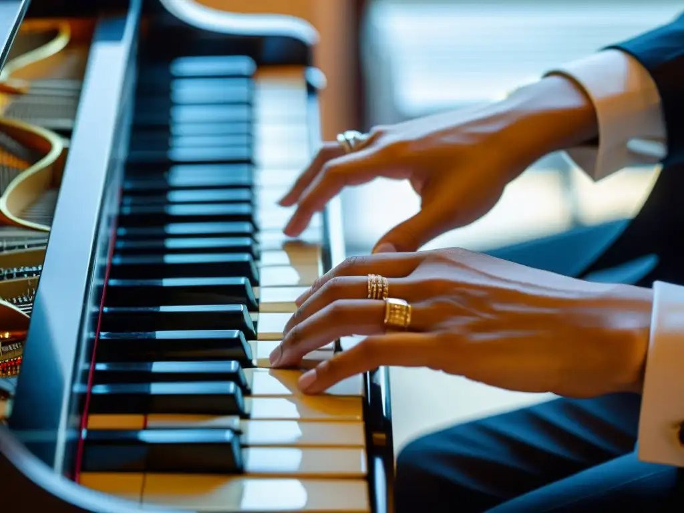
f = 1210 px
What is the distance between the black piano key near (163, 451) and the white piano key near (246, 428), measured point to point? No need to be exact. 2 inches.
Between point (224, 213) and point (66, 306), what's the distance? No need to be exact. 8 inches.
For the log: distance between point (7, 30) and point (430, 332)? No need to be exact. 13 inches.
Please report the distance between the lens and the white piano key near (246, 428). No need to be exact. 26 inches.
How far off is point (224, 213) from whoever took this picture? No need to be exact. 33 inches.
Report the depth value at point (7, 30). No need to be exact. 29 inches.
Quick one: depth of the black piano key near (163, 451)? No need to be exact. 25 inches.
